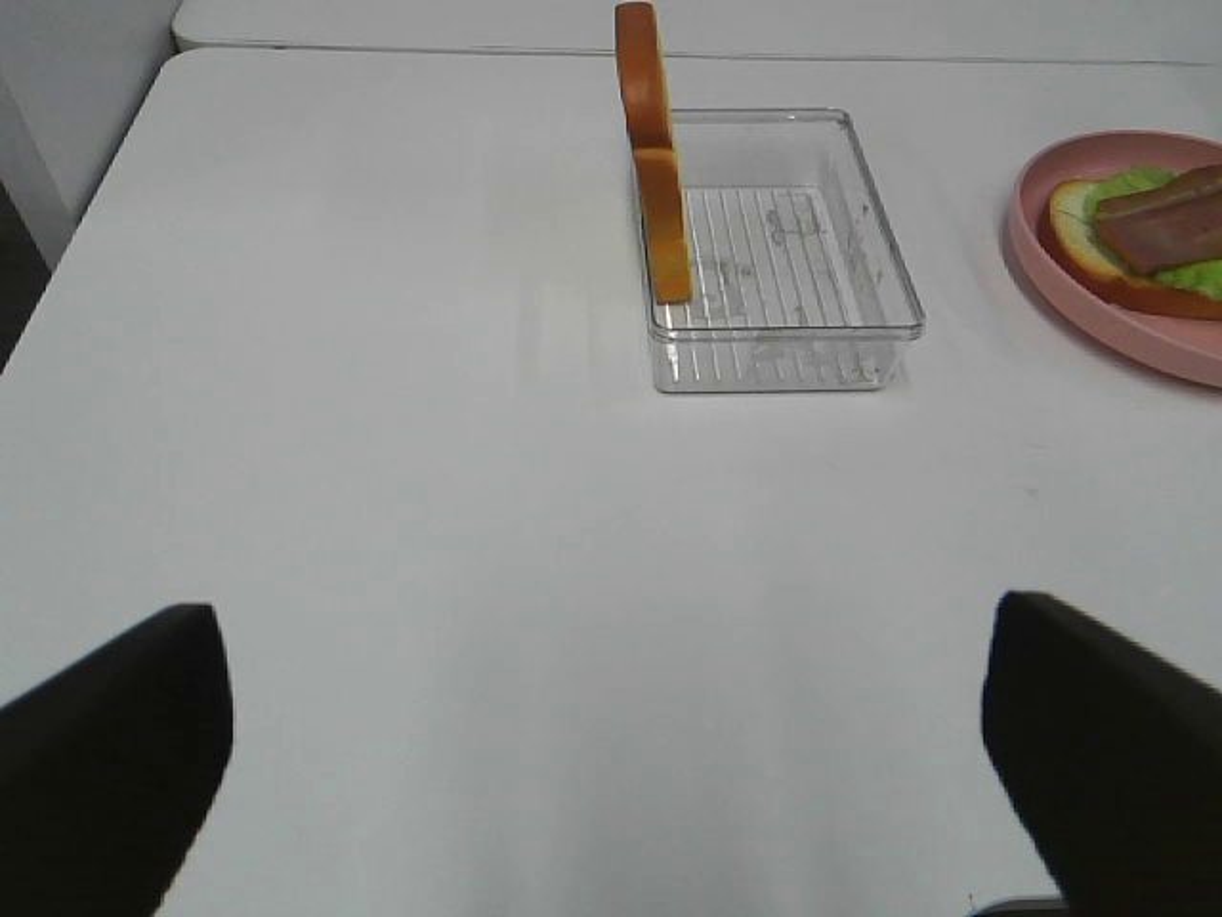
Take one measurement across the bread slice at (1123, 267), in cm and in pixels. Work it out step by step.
True size ~ 9.7 cm
Edge pixels: (1051, 199), (1176, 317)
Size in the image = sqrt((1176 - 1051)**2 + (317 - 199)**2) = 172 px
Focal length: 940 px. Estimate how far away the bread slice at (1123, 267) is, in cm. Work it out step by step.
Depth = focal length * true size / size in the image = 940 * 9.7 / 172 = 53.0 cm
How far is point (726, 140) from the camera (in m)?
0.574
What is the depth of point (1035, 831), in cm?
11.1
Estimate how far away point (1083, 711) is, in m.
0.100
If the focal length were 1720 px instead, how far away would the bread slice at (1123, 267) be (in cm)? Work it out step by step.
Depth = focal length * true size / size in the image = 1720 * 9.7 / 172 = 97.0 cm
